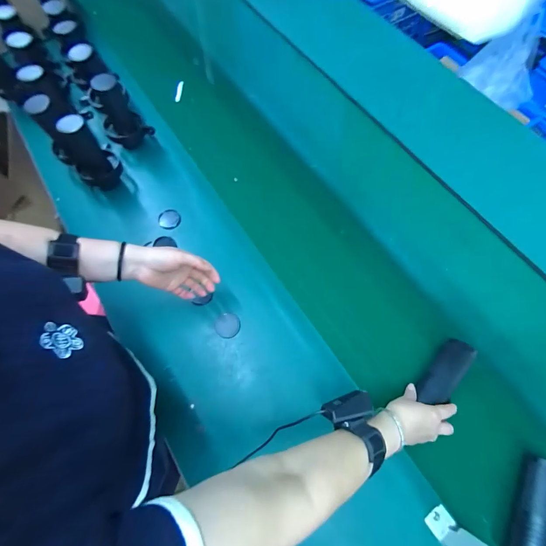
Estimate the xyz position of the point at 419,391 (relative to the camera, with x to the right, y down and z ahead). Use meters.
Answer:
(0.268, 0.217, 0.542)

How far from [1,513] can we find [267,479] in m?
0.209

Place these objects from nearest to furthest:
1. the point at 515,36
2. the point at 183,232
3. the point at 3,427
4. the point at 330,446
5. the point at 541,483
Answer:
1. the point at 3,427
2. the point at 330,446
3. the point at 541,483
4. the point at 183,232
5. the point at 515,36

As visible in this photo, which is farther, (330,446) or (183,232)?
(183,232)

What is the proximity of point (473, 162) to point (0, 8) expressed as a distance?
1610mm

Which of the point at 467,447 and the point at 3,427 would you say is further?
the point at 467,447

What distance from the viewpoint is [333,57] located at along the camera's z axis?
1260 mm

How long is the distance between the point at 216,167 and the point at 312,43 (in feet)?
3.064

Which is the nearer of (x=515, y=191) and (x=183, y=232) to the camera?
(x=183, y=232)

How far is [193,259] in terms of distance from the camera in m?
0.481

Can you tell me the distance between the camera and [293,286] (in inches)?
26.31

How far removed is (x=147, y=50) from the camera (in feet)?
3.343

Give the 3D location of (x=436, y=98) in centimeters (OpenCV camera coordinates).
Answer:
(62.7, -67.0, 113.6)

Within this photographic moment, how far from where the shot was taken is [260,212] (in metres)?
0.731

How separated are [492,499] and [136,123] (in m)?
1.085

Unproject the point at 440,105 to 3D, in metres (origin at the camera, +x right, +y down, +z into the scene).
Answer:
(0.646, -0.642, 1.137)

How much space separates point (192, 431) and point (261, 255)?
37.9 centimetres

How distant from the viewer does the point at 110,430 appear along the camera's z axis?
0.829 feet

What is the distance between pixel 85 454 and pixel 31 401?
0.177 ft

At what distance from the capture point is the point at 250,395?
1.839 ft

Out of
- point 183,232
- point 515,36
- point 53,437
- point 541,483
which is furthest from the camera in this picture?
point 515,36

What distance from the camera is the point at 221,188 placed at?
0.765m

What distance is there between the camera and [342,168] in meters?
0.790
